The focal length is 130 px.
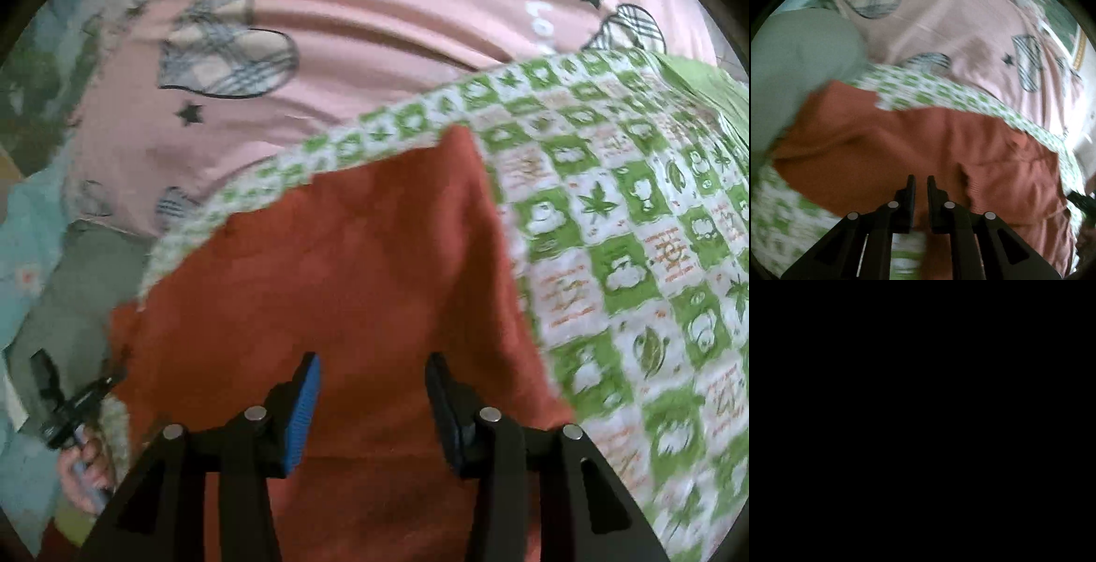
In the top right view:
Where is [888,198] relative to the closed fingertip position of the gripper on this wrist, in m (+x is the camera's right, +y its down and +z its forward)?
(-0.036, 0.025, 0.007)

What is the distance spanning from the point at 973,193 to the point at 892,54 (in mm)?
357

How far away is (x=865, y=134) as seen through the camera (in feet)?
0.549

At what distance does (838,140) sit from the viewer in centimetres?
14.8

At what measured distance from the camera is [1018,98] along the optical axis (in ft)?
1.119

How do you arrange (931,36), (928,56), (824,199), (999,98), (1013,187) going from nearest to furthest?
1. (824,199)
2. (1013,187)
3. (931,36)
4. (928,56)
5. (999,98)

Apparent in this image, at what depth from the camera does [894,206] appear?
77 mm

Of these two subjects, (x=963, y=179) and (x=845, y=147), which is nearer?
(x=845, y=147)

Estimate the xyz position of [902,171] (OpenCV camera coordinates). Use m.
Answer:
(-0.022, 0.033, 0.160)

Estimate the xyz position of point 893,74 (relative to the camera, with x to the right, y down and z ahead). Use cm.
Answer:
(-6.8, -17.9, 30.0)

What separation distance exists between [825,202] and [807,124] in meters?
0.108

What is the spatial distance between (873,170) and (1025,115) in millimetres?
530

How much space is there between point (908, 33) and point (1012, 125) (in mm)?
393

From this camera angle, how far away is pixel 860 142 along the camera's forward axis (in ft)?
0.536

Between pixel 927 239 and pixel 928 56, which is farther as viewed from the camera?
pixel 928 56

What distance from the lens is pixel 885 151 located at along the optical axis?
0.167 metres

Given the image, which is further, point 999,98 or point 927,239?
point 999,98

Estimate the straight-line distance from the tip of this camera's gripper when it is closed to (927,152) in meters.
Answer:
0.066

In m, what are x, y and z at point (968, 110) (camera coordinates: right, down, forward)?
(0.115, -0.083, 0.298)

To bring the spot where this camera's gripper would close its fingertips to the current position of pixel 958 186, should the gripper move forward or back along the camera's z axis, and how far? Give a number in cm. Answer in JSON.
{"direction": "forward", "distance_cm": 4.0}

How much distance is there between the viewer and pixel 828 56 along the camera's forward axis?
17.0 centimetres

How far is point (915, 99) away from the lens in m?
0.266

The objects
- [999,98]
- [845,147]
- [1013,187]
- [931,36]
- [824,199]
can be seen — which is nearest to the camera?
[824,199]

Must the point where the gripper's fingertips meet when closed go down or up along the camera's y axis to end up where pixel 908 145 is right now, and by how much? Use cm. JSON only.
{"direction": "up", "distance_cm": 3.3}

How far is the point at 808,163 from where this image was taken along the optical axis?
129 millimetres

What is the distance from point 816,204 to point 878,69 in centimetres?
32.9

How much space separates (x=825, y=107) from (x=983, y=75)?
1.243 ft
